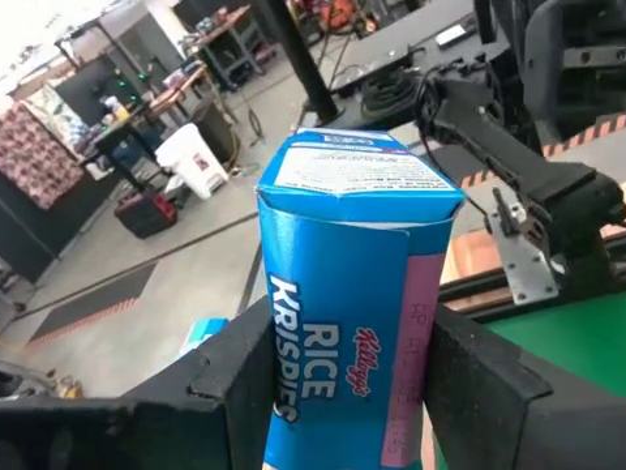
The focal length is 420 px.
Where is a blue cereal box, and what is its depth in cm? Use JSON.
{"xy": [357, 204], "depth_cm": 7.9}
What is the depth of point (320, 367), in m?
0.09
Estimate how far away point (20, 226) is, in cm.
466.0
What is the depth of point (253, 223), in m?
3.05
